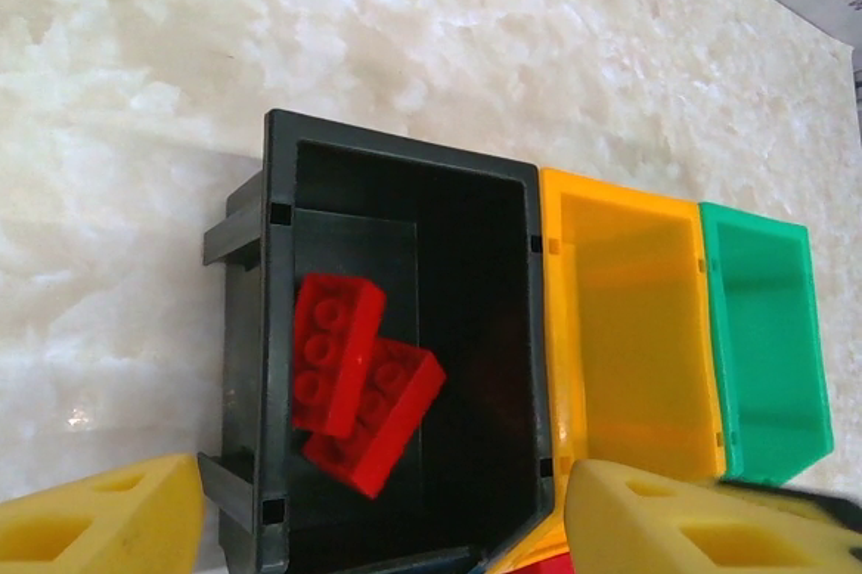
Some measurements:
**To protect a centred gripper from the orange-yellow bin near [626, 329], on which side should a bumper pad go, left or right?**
Right

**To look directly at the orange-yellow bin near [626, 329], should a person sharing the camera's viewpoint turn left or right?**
Right

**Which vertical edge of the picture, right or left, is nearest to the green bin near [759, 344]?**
Right

